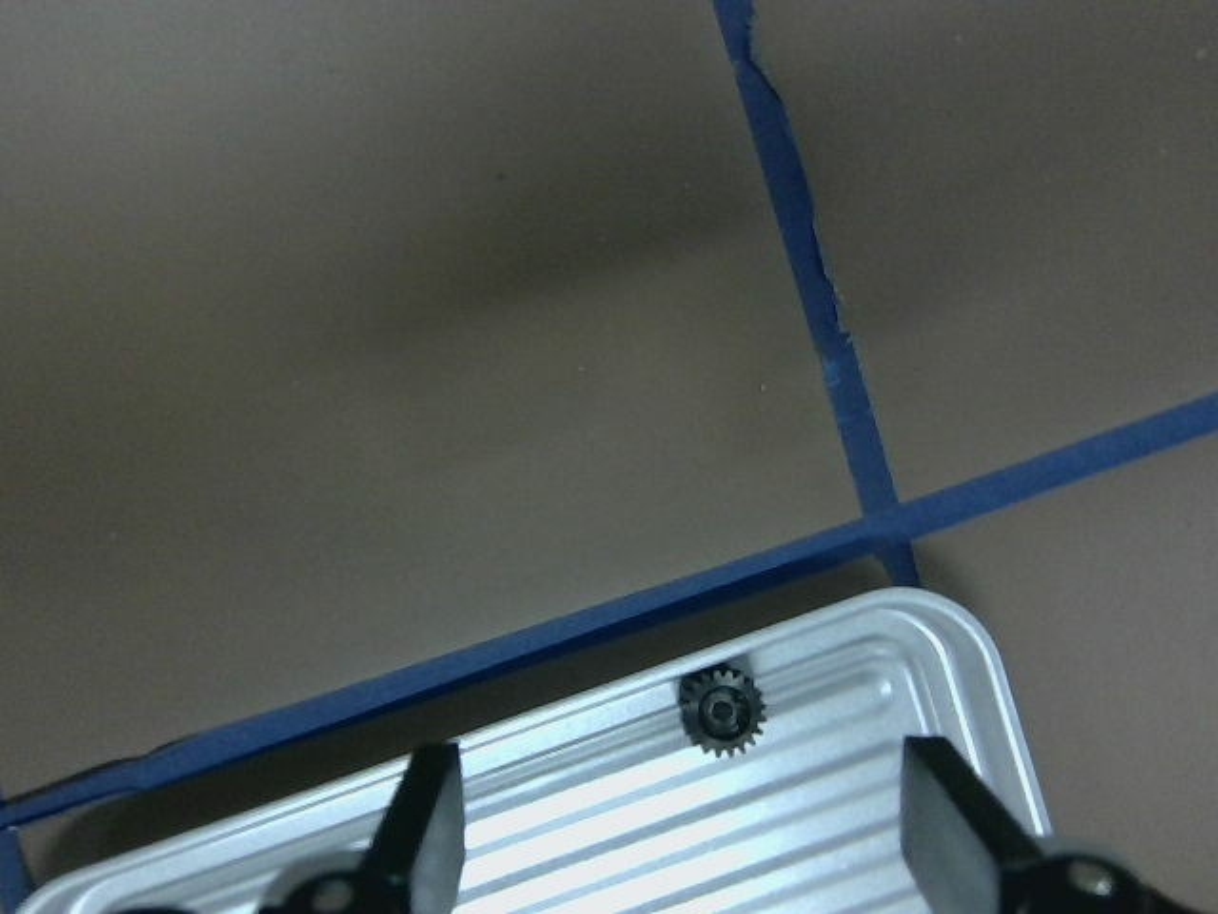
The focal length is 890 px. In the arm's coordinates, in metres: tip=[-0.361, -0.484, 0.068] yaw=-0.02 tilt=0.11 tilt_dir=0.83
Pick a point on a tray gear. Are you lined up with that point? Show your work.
Tray gear: at (722, 711)
Going straight down, the gripper lands at: (645, 687)
Error right in the image ≈ 0.019 m
Error up in the image ≈ -0.008 m
Image right, in the arm's axes = (cos(yaw), sin(yaw)) = (cos(-0.02), sin(-0.02)) = (1.000, -0.020)
Image up, in the arm's axes = (-sin(yaw), cos(yaw)) = (0.020, 1.000)
Move = error right × image right + error up × image up = 0.019 × (1.000, -0.020) + (-0.008) × (0.020, 1.000) = (0.019, -0.008) m
New position = tip + move = (-0.361, -0.484) + (0.019, -0.008) = (-0.342, -0.492) m
Length of the move = √(0.019² + (-0.008)²) = 0.021 m
Lined up (within 0.02 m)? 0.021 ≥ 0.02, so no
